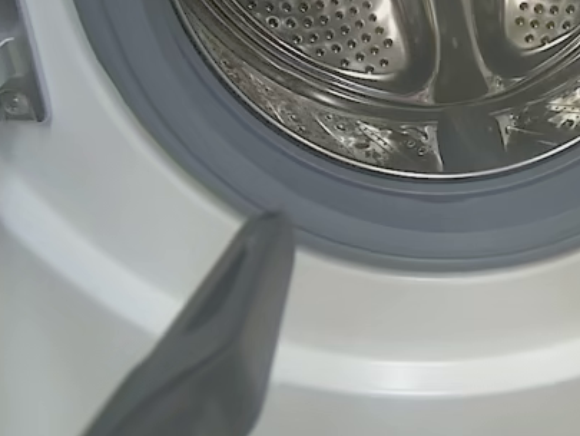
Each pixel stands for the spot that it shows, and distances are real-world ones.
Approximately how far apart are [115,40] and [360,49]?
0.373 meters

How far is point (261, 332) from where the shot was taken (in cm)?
9.4

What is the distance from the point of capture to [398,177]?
40.2 cm

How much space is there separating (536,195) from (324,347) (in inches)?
5.89

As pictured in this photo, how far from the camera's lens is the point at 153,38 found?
32.0 cm

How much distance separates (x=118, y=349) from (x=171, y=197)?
0.091m

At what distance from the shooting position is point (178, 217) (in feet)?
1.235

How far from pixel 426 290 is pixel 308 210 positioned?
0.271 ft

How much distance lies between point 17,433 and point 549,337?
0.307 m

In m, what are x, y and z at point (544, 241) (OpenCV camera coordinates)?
(0.137, 0.015, 0.366)

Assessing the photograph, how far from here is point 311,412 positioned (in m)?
0.428

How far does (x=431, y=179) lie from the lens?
396mm

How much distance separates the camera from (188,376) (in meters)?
0.085

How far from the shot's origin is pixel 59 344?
0.407 metres

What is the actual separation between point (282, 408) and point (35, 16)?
9.59 inches

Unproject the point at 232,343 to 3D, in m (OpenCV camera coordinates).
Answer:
(-0.006, 0.015, 0.088)

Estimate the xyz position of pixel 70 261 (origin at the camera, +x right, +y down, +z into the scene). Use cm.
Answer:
(-10.3, 2.1, 38.2)

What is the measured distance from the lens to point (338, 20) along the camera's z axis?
653 millimetres
